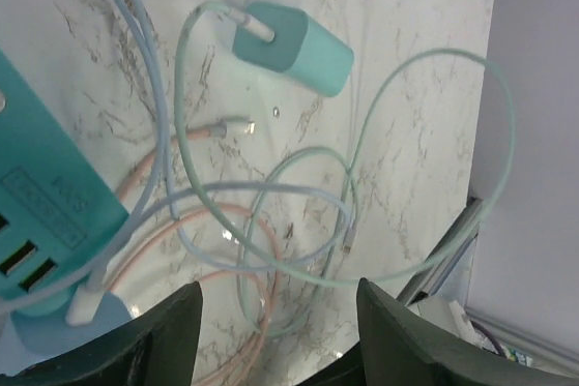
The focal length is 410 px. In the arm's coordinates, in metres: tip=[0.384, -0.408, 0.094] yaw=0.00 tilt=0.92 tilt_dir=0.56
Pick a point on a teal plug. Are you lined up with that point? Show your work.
Teal plug: at (305, 52)
Where the gripper would land, going straight down: (157, 232)
Gap right in the picture ≈ 0.057 m
Gap up in the picture ≈ 0.080 m
Picture right, in the arm's axes = (cos(yaw), sin(yaw)) = (cos(0.00), sin(0.00)) = (1.000, 0.000)
Picture up, in the arm's axes = (-sin(yaw), cos(yaw)) = (0.000, 1.000)
Move = gap right · picture right + gap up · picture up = 0.057 · (1.000, 0.000) + 0.080 · (0.000, 1.000) = (0.057, 0.080) m
New position = tip + move = (0.384, -0.408) + (0.057, 0.080) = (0.441, -0.328) m
Distance to move = √(0.057² + 0.080²) = 0.098 m
Lined up (within 0.02 m)? 0.098 ≥ 0.02, so no
